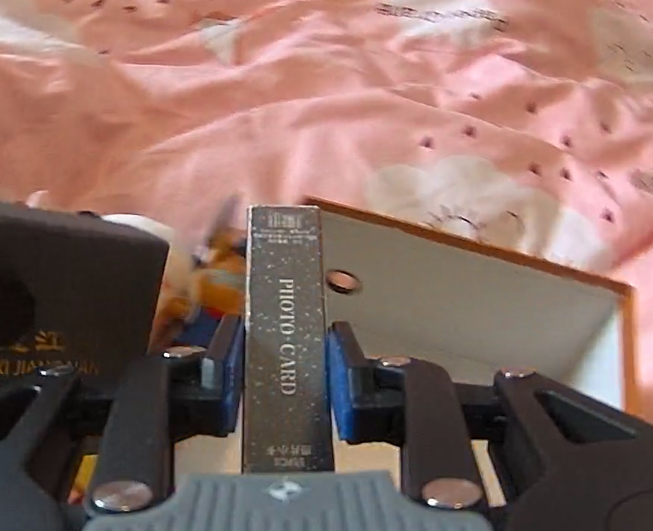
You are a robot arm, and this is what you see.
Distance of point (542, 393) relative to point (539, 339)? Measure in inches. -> 11.4 in
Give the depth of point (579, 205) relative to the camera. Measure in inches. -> 19.1 in
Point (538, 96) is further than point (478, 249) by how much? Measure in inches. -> 10.7 in
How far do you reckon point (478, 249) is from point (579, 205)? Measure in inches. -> 9.1 in
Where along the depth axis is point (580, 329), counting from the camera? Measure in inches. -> 13.2 in
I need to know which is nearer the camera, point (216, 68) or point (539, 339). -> point (539, 339)
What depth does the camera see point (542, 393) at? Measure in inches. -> 3.3 in
